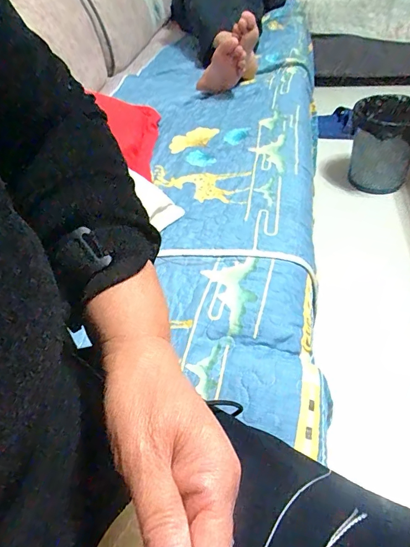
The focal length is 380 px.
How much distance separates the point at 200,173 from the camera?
0.753m

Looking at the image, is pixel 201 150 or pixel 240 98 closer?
pixel 201 150

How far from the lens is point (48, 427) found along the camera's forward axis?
222 mm

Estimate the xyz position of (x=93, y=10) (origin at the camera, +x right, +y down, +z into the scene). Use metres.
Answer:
(-0.323, -0.761, 1.142)

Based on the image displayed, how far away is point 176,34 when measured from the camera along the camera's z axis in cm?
152.6

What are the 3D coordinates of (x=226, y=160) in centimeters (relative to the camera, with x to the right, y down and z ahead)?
(4.5, -23.1, 78.9)

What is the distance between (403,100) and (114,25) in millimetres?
980

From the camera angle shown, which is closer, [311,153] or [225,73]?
[311,153]

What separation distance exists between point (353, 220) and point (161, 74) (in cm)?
78.8

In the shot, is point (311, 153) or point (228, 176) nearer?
point (228, 176)

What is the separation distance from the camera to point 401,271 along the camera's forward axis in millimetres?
1176

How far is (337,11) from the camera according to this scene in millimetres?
1721

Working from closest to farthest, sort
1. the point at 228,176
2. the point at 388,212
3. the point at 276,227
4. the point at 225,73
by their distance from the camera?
the point at 276,227, the point at 228,176, the point at 225,73, the point at 388,212

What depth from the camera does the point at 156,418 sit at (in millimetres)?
183

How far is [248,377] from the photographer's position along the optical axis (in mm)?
457

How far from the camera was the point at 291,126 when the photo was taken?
867mm

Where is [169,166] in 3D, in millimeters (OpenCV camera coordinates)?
(-73, -222, 807)

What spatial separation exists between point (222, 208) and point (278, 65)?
2.198 ft

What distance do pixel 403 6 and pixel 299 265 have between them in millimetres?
1680

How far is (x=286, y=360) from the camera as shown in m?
0.473

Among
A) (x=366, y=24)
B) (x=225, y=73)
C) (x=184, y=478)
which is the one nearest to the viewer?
(x=184, y=478)

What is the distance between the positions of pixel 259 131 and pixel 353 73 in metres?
1.370

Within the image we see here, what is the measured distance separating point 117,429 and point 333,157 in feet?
5.226
